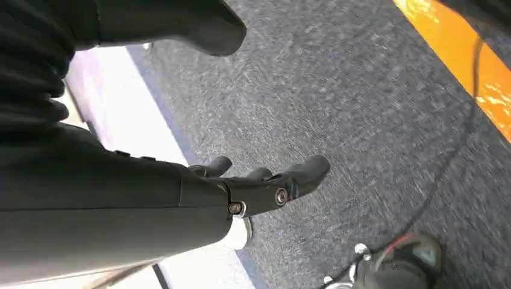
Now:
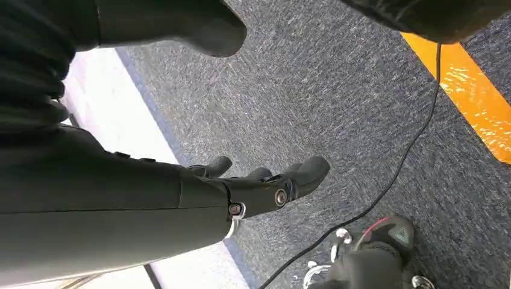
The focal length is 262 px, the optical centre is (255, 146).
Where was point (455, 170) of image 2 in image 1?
[489, 186]
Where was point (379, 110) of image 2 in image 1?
[403, 122]
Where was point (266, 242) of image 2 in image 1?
[280, 255]
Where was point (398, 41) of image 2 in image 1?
[423, 50]
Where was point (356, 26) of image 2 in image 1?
[378, 35]
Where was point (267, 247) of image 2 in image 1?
[281, 260]
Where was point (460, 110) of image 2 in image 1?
[495, 123]
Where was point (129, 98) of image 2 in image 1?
[144, 106]
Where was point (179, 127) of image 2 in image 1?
[193, 136]
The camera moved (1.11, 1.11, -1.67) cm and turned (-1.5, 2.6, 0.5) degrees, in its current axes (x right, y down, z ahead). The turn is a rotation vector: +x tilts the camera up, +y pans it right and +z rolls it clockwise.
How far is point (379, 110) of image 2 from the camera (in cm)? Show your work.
Match in image 1: (403, 122)
Lens distortion: small
With the camera's turn undone = (403, 122) rotated by (1.5, -2.6, -0.5) degrees = (388, 115)
Parallax in x = 388 − 379 = 9 px, too small to triangulate
Estimated depth ≈ 58.3 cm
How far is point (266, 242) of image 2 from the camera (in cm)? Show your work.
Match in image 1: (280, 255)
Lens distortion: small
With the camera's turn undone = (280, 255) rotated by (1.5, -2.6, -0.5) degrees = (269, 247)
Parallax in y = 247 − 242 = 5 px, too small to triangulate
Estimated depth ≈ 106.4 cm
